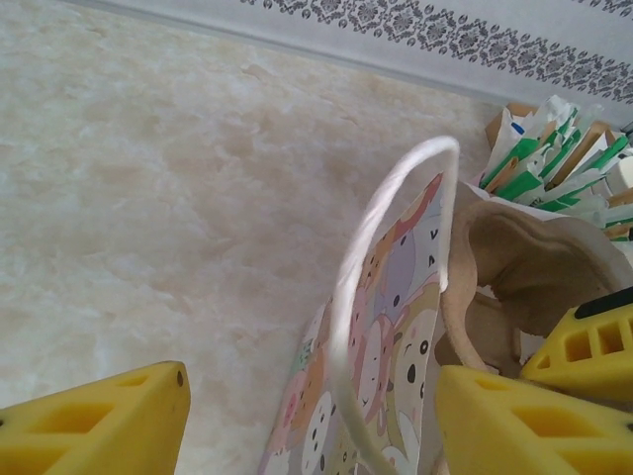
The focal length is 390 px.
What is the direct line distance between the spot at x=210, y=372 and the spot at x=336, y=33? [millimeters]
Approximately 537 millimetres.

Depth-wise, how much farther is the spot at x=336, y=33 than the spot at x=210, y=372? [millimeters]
Approximately 248 millimetres.

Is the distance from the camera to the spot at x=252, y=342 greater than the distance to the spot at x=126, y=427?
Yes.

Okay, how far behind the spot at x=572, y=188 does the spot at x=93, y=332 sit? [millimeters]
Approximately 74 millimetres.

